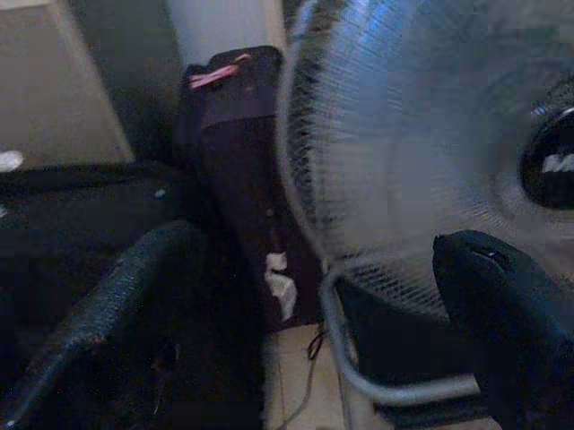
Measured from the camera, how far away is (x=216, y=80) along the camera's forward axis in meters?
0.721

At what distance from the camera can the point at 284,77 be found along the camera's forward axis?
0.291m

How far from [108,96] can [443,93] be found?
0.537 m

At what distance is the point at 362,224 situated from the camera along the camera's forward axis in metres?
0.360

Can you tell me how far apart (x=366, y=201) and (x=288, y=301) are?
1.855 feet

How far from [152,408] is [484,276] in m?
0.073

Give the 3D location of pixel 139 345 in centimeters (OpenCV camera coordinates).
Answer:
(-2.8, 2.4, 6.8)

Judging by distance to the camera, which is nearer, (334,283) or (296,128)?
(296,128)

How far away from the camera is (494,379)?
0.246 ft

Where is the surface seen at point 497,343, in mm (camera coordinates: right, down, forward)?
(42, 26, 73)

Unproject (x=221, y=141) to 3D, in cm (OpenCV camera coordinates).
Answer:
(-11.1, -12.0, 59.9)

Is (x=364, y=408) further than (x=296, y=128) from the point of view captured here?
Yes

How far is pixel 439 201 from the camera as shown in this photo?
0.323m

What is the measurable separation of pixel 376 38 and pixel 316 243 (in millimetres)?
201

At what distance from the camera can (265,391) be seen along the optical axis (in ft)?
2.903

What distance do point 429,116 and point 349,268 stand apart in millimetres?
181

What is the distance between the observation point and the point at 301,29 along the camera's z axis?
268 millimetres

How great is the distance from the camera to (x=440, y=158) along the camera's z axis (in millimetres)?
301

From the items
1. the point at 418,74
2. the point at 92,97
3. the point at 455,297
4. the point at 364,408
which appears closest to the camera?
the point at 455,297

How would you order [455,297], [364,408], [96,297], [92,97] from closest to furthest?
[96,297]
[455,297]
[364,408]
[92,97]

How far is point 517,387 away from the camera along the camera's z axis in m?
0.067

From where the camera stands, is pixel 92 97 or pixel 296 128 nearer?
pixel 296 128

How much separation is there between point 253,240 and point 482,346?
659mm
